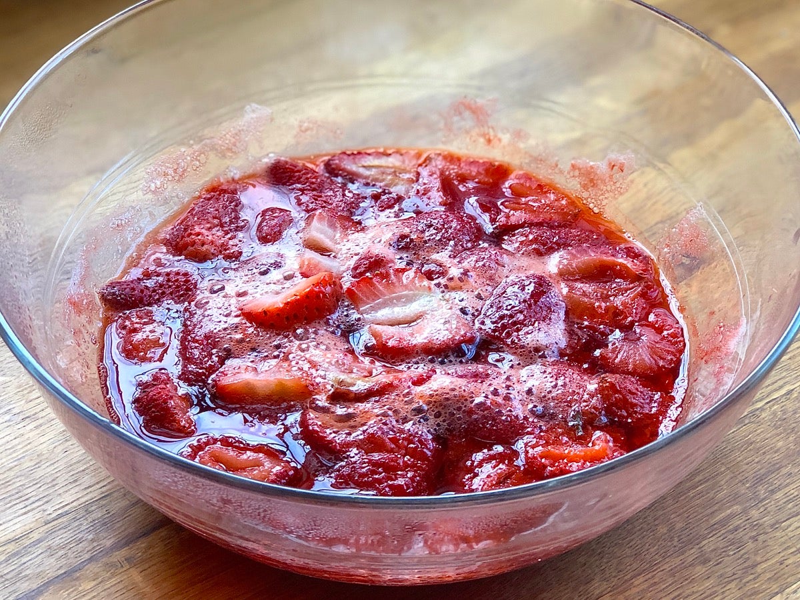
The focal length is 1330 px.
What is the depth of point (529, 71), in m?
0.492
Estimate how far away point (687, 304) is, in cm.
40.8
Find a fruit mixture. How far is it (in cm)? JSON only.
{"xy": [391, 329], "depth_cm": 37.7}
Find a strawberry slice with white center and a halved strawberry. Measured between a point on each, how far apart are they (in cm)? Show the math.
Strawberry slice with white center: at (260, 387), depth ~ 35.8 cm
Halved strawberry: at (243, 459), depth ~ 34.2 cm
Difference across the image ~ 1.8 cm
Depth difference = 35.8 - 34.2 = 1.6 cm
Total distance = sqrt(difference across the image**2 + depth difference**2) = sqrt(1.8**2 + 1.6**2) = 2.4 cm
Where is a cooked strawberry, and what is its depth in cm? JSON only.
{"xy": [379, 456], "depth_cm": 34.0}
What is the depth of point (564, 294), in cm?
39.4
